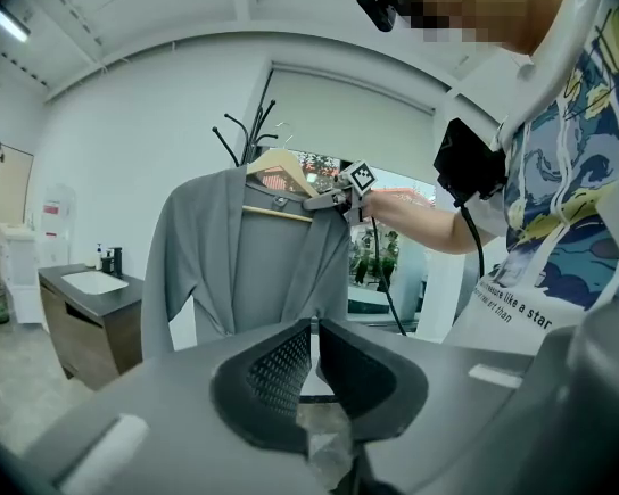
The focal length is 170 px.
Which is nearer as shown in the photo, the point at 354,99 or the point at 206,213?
the point at 206,213

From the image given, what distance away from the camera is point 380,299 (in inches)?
58.44

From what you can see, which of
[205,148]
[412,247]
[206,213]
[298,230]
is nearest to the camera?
[206,213]

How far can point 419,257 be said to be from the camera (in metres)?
1.464

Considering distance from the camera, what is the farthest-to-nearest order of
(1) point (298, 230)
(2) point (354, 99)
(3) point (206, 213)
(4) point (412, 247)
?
(4) point (412, 247), (2) point (354, 99), (1) point (298, 230), (3) point (206, 213)

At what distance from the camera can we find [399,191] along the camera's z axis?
4.268ft

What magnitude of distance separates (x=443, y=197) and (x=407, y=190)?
0.298 metres

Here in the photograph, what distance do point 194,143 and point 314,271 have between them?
1.131 m

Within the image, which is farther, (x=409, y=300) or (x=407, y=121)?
(x=409, y=300)

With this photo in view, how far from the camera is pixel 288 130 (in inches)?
42.34

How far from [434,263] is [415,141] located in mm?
1040

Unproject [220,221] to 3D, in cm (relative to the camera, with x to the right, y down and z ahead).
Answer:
(-19.4, -5.5, 34.7)

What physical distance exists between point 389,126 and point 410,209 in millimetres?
1223

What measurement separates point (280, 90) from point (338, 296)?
1540 mm

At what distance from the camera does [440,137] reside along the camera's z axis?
43.72 inches

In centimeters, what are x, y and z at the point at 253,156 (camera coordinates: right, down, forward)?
(-25.8, -41.0, 70.1)

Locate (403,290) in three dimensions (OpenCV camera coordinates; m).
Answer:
(0.887, 0.420, 1.488)

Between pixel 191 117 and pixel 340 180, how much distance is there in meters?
1.221

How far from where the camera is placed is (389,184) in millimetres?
1271

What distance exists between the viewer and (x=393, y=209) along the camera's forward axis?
416 millimetres

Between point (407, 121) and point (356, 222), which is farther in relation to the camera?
point (407, 121)

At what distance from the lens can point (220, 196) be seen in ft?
1.122

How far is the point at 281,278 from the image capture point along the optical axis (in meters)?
0.420
